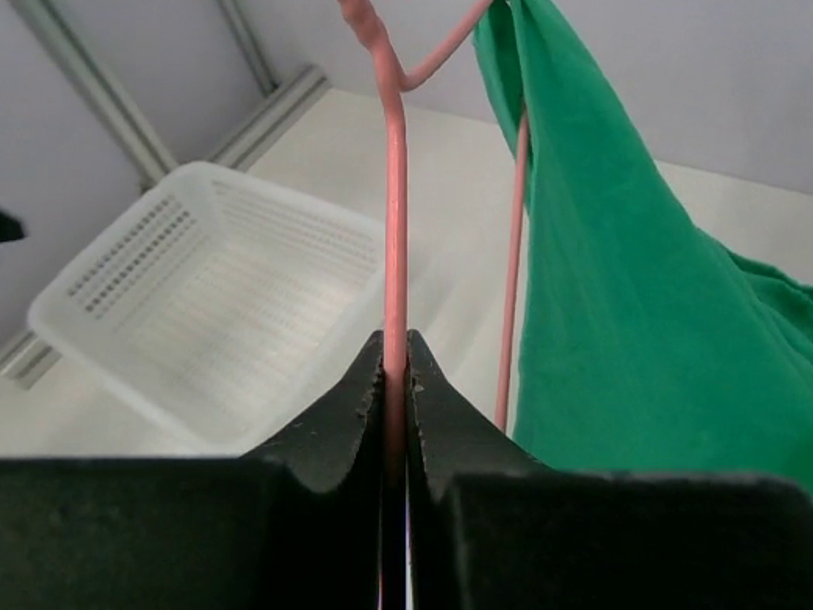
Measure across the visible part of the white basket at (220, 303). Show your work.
True span ≈ 26.4 cm
Opposite edges: (136, 406), (295, 192)
Span in the image = √((295 - 136)² + (406 - 192)²) = 267 px
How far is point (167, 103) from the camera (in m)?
0.911
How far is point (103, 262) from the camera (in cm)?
68.8
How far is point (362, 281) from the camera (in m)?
0.660
